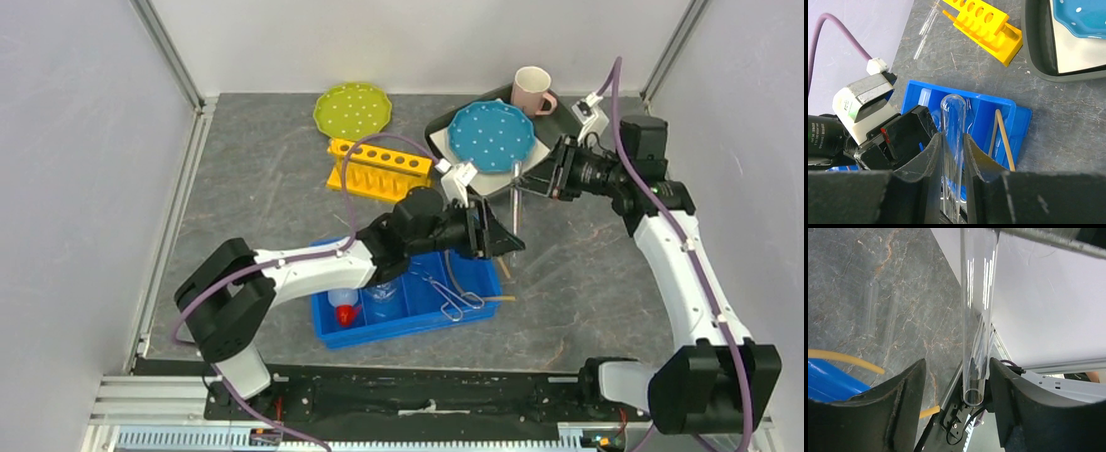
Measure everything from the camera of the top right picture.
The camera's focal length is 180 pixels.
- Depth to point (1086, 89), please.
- 29.9 centimetres
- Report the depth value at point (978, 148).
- 10.6 centimetres
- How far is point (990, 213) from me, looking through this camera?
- 4.5 centimetres
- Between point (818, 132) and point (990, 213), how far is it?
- 24.0 centimetres
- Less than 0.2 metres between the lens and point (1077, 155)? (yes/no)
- no
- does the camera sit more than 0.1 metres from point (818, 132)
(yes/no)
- yes
